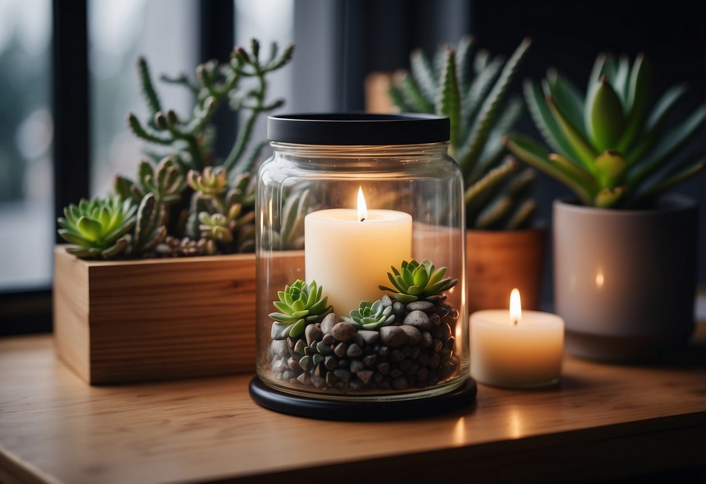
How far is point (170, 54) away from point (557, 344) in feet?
2.38

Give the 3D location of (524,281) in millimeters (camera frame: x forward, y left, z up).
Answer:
(976, -205, -48)

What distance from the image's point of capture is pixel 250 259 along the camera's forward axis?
0.86m

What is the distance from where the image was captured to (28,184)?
5.06 ft

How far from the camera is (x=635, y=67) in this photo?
92 cm

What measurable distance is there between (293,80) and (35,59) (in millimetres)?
387

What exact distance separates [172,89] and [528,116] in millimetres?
555

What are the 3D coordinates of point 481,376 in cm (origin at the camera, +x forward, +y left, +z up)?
(84, -13, -14)

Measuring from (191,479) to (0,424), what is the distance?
22cm

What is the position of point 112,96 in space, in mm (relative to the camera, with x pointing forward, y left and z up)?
(1191, 351, 212)

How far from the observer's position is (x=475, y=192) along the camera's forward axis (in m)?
0.97

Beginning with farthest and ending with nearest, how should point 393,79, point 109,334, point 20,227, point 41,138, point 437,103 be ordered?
point 20,227 > point 41,138 > point 393,79 > point 437,103 > point 109,334

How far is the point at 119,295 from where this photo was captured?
0.81 m

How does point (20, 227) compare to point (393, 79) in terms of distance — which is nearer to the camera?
point (393, 79)

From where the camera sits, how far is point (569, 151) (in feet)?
3.15

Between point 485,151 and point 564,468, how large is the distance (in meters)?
0.47

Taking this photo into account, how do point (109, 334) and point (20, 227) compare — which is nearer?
point (109, 334)

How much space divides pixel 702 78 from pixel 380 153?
75 centimetres

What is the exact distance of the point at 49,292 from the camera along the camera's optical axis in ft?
3.51

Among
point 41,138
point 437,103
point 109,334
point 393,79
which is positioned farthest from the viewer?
point 41,138

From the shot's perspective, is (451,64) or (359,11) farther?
(359,11)

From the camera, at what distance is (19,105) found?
1312 mm

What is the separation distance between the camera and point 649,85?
90 centimetres
